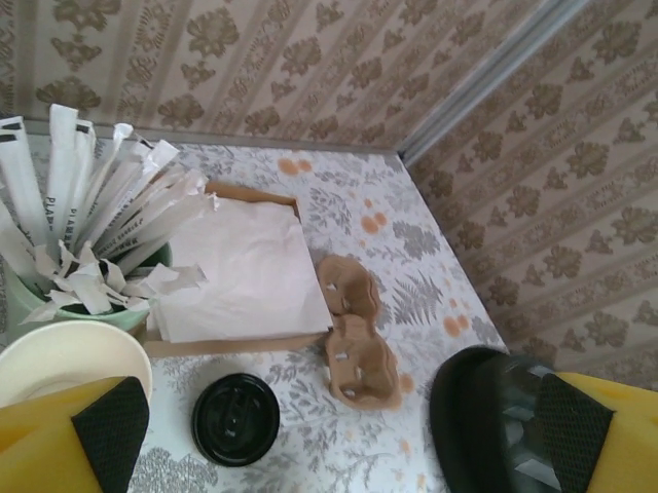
In image coordinates where x increases rightward, what sign, negative or positive, does the horizontal displacement from the black lid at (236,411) to the brown cup carrier have? Positive.
If this shot were printed on clear film and looked at from the front, would the black lid appear on the right or left of the brown cup carrier? Left.
